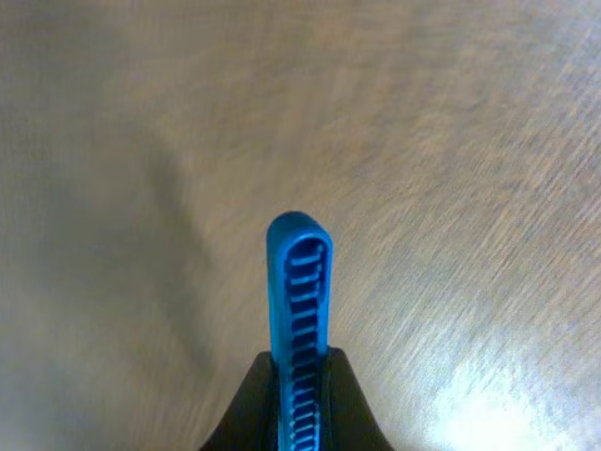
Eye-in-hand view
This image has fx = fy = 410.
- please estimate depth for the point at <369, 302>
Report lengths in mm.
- About 159 mm
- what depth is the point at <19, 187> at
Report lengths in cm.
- About 15.9 cm
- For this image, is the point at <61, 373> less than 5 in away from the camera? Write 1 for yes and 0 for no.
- 0
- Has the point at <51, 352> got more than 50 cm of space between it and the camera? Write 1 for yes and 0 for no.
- 0
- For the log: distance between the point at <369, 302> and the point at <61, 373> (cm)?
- About 17.9 cm
